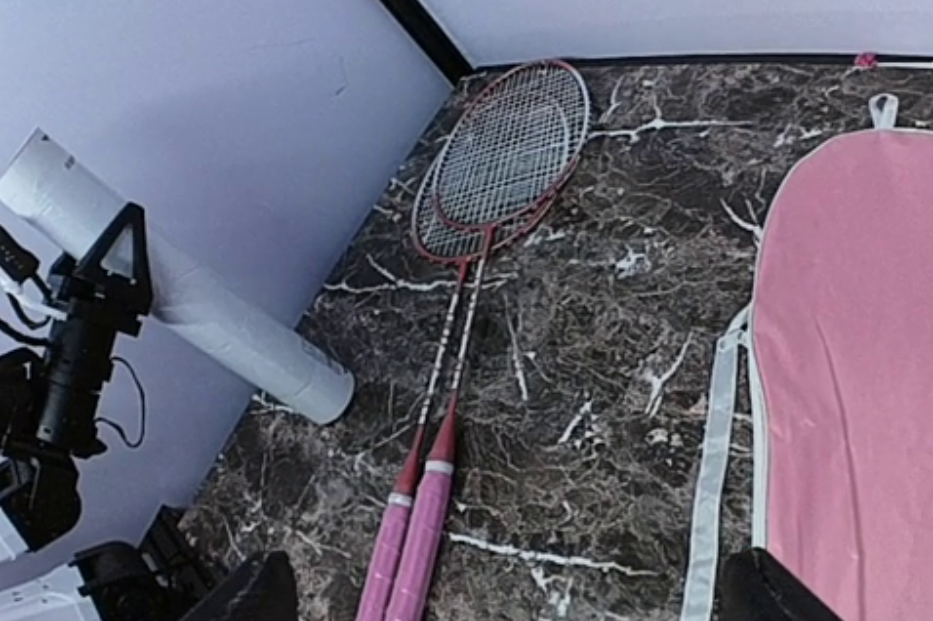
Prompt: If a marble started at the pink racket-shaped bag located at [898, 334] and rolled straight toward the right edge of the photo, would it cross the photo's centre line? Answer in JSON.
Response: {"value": "no"}

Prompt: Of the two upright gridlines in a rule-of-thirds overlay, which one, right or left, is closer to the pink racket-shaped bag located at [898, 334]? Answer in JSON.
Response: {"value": "right"}

